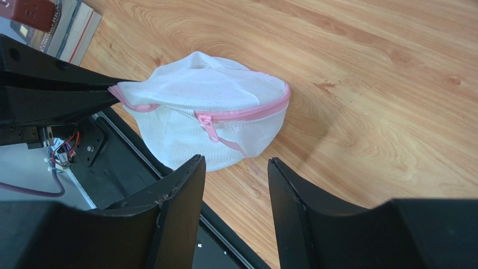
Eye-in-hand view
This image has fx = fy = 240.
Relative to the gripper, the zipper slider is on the left.
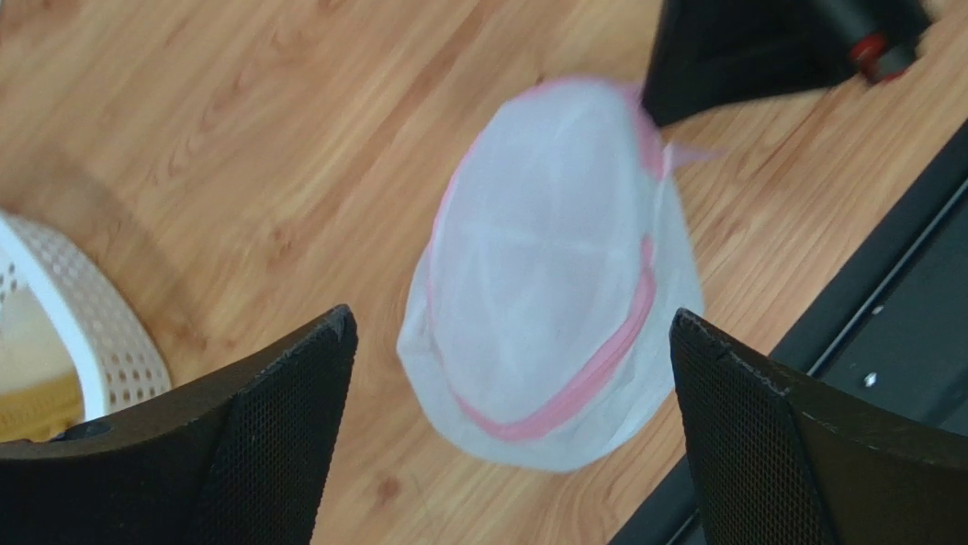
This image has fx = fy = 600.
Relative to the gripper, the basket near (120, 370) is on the left.
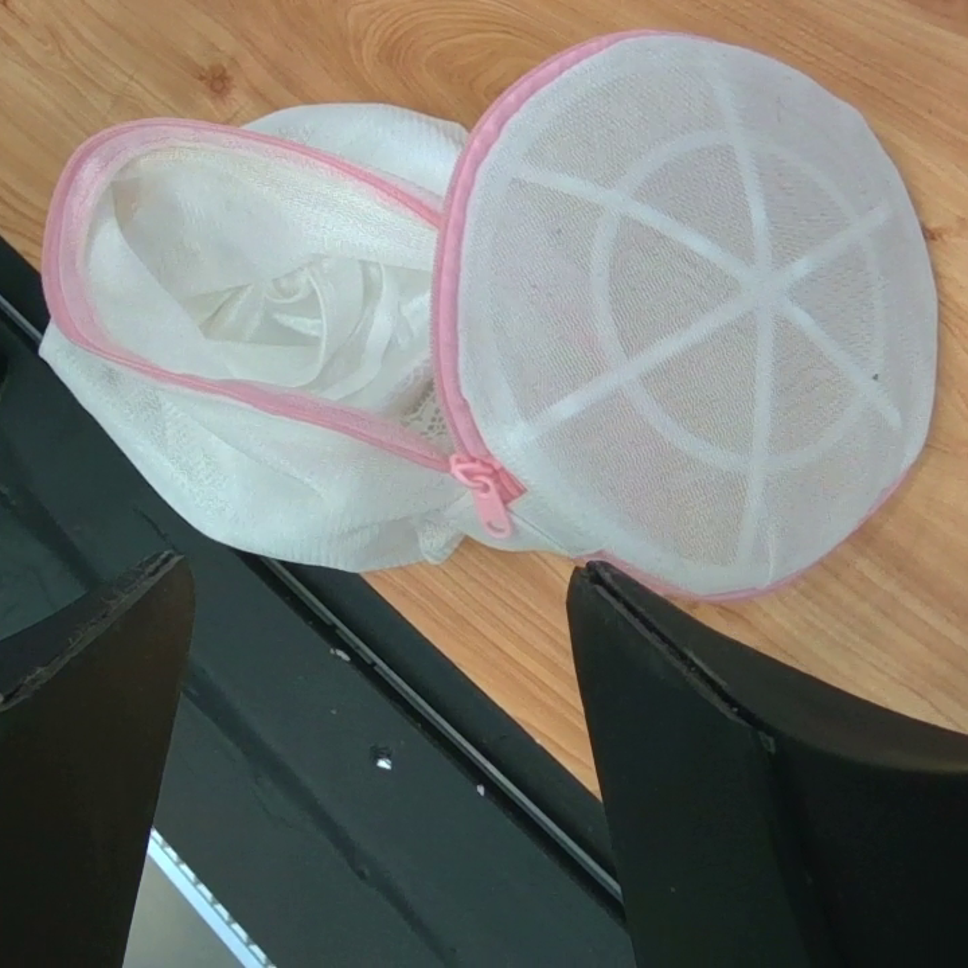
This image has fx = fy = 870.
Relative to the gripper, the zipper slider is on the right.
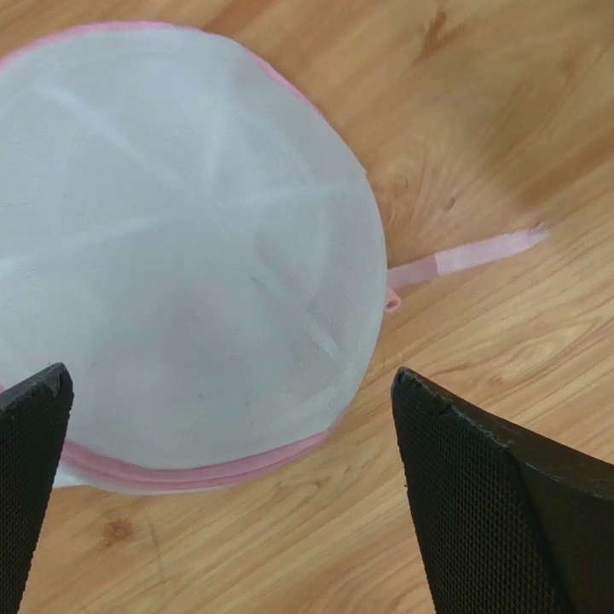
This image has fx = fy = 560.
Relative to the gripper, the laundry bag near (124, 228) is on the left.
